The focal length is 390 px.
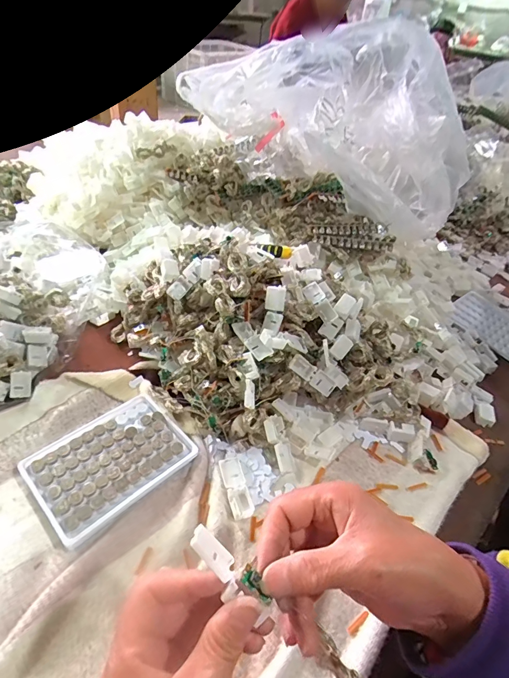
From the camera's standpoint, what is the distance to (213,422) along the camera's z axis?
386mm

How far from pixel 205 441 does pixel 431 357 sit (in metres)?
0.329

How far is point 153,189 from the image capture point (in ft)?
2.251

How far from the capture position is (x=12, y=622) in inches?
10.78

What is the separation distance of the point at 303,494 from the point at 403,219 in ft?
1.654

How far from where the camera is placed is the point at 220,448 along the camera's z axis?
15.47 inches

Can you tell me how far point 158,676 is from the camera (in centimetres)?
18.2

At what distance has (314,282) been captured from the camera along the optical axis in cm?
46.1

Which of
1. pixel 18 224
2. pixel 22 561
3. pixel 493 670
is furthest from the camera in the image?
pixel 18 224

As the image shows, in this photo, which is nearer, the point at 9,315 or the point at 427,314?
the point at 9,315

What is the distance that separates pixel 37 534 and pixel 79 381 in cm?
15.7

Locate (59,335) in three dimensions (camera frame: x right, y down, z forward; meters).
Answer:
(-0.229, -0.004, 0.463)

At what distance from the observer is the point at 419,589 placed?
0.203 m

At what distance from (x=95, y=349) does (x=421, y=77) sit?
0.618 m

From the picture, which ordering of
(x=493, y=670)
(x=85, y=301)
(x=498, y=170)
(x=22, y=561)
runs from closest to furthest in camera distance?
(x=493, y=670)
(x=22, y=561)
(x=85, y=301)
(x=498, y=170)

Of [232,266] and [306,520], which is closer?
[306,520]

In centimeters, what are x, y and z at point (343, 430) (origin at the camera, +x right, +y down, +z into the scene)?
(9.7, 9.9, 42.8)

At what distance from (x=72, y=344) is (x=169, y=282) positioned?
132 millimetres

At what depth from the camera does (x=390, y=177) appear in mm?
729

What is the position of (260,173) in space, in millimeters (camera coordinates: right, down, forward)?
(10, -286, 682)

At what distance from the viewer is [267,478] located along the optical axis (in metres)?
0.374

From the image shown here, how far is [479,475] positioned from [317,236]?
0.377 m
